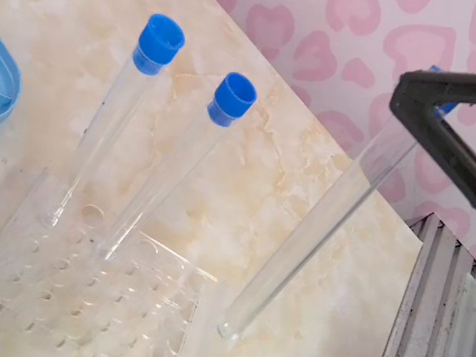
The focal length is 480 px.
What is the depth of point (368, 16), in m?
0.52
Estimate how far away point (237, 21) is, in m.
0.59
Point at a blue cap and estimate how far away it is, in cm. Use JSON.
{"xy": [159, 40], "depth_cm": 18.7}
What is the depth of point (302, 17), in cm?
55.1
